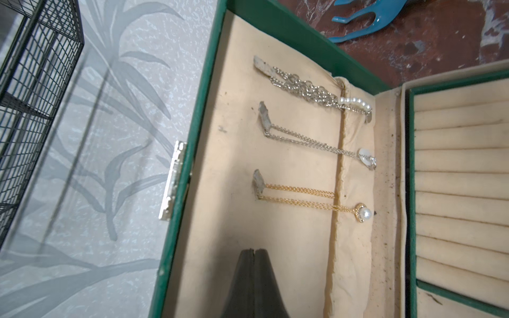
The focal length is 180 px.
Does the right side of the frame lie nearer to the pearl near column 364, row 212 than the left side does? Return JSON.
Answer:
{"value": "yes"}
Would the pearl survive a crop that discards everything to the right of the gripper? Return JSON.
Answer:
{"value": "no"}
